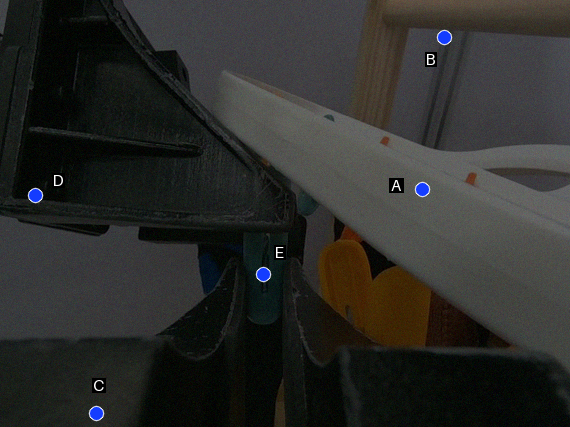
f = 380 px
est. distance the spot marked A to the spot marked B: 58 cm
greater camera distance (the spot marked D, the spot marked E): the spot marked E
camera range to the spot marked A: 7 cm
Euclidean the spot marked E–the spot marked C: 10 cm
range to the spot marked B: 56 cm
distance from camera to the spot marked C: 3 cm
